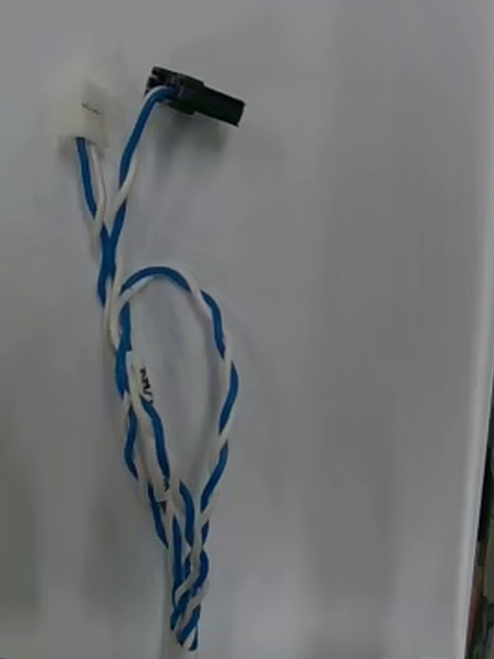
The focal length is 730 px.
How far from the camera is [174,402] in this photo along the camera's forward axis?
11.0cm

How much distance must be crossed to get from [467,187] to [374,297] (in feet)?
0.067

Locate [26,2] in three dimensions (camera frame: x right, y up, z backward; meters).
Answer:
(-0.030, 0.044, -0.096)

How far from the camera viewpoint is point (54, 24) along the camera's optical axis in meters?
0.097

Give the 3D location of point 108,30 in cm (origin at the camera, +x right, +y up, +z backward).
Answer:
(-1.9, 4.0, -9.8)

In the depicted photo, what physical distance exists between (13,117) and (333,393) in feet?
0.200

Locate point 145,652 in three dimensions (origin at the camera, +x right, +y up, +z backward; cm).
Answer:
(-1.7, -5.3, -11.8)

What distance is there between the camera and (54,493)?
0.111m

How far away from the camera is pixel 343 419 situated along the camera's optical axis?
0.112 meters

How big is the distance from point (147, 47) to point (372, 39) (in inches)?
1.22

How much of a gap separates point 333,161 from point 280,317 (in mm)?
24

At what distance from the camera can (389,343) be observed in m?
0.111

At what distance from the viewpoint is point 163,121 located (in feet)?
0.331

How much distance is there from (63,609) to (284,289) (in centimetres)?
6.2

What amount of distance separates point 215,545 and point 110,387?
30 mm

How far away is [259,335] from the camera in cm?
10.9

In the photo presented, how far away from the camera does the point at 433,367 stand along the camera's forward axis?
112mm

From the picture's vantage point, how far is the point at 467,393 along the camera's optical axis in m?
0.113
